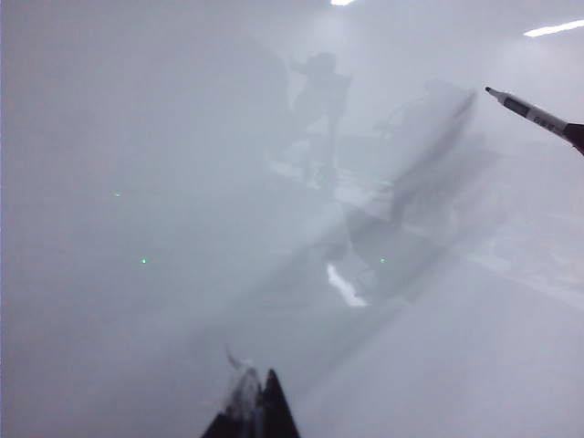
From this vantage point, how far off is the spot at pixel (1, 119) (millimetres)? The spot at pixel (1, 119) sits about 224 millimetres away.
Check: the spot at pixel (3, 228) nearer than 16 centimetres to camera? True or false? false
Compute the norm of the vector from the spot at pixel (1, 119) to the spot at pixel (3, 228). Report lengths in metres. 0.059 metres or so.
